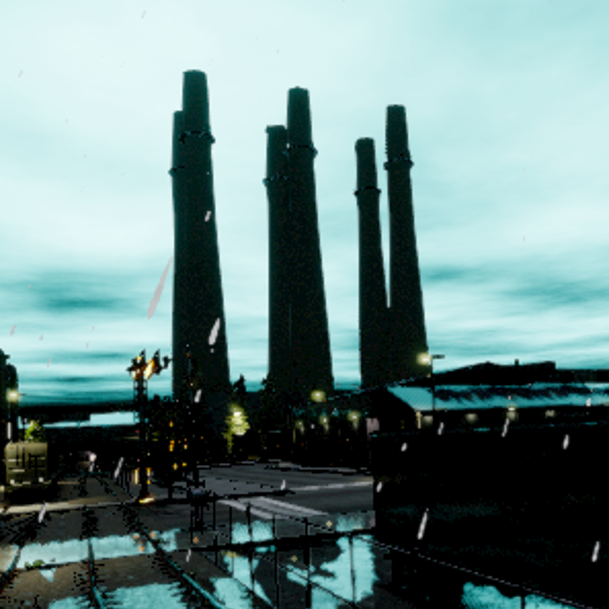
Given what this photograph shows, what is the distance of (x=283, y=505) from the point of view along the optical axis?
36.2 metres

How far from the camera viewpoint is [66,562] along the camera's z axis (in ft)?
66.0

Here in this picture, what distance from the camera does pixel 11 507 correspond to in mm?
42689

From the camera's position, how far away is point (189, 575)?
1622 cm

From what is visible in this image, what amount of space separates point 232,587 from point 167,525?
15.8 m

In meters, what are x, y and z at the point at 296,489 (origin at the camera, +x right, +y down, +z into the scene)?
(-0.55, 14.22, 47.74)

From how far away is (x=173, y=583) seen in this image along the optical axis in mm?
15880

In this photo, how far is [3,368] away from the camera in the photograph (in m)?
82.3

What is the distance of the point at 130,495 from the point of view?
4726 cm

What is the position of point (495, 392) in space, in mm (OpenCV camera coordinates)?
(19205, 9362, 63781)

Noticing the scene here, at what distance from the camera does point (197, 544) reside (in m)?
22.1

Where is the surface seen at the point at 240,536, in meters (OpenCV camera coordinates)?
(-2.32, 8.73, 23.40)

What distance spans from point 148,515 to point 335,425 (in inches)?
1646

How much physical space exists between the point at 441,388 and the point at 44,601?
172ft

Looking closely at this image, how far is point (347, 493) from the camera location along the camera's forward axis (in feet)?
137
